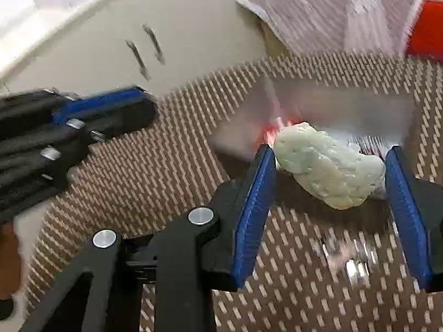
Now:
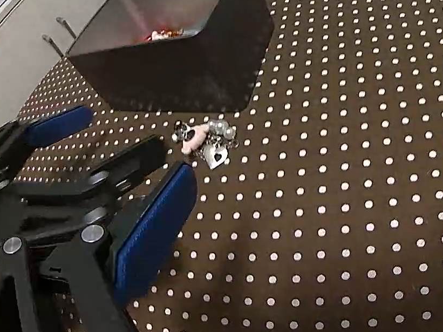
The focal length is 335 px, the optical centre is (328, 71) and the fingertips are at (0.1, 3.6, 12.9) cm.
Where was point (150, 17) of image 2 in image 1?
[286, 101]
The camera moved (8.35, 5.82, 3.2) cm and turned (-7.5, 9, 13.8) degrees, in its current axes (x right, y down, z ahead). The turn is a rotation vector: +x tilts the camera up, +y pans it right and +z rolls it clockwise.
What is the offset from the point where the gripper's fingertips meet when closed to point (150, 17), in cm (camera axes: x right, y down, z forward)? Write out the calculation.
Same point in image 1: (286, 101)
Lens distortion: too large to triangulate
Depth: about 27.7 cm
Right of the camera: about -16.6 cm
Down from the camera: about -5.1 cm
Offset = (right, down, depth) - fingertips = (-16.6, -5.1, 27.7) - (0.1, 3.6, 12.9) = (-16.7, -8.7, 14.8) cm
Between the fingers? no
